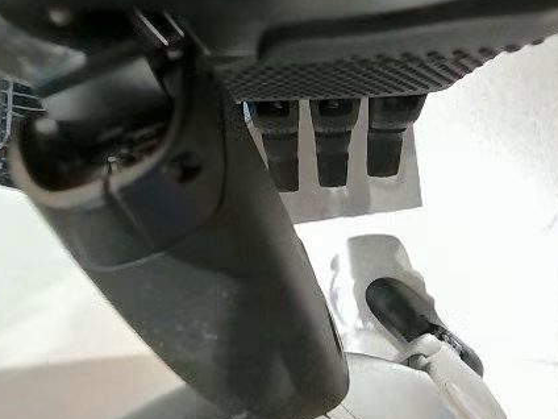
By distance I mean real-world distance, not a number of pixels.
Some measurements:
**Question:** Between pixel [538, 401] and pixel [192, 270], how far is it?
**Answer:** 0.61 m

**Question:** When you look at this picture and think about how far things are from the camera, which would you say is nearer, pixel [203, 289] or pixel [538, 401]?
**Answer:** pixel [203, 289]

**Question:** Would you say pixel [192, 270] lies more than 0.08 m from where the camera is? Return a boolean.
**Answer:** false

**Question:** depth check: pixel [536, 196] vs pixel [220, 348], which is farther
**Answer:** pixel [536, 196]

